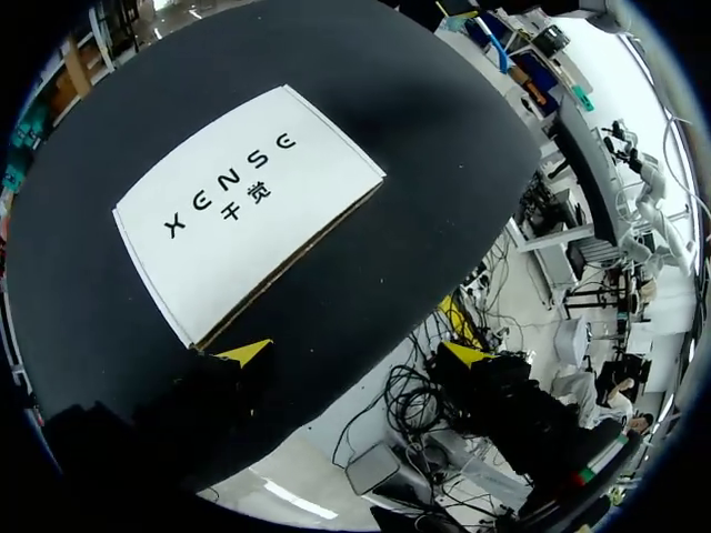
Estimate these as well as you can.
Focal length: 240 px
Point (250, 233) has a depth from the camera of 0.145 metres.
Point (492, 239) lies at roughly 0.259 metres from the camera.
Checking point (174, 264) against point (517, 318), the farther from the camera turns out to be point (517, 318).
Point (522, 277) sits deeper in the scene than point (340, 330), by 1.139 metres.
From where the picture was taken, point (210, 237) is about 0.136 metres away.
